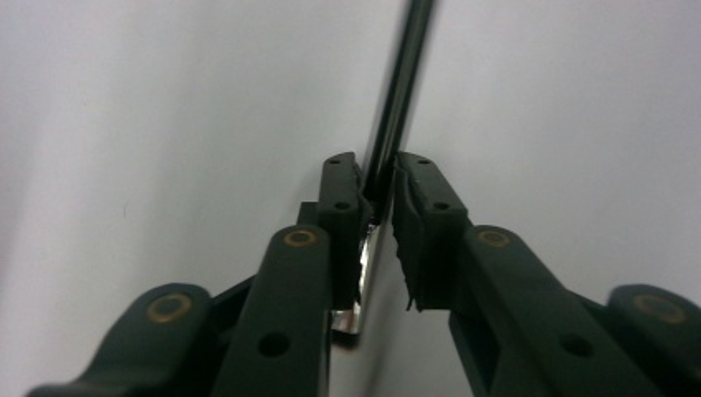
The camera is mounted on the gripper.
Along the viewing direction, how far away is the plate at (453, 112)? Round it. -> not in view
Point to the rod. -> (402, 91)
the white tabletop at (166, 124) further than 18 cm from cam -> no
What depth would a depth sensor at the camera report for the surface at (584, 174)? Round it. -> 11 cm
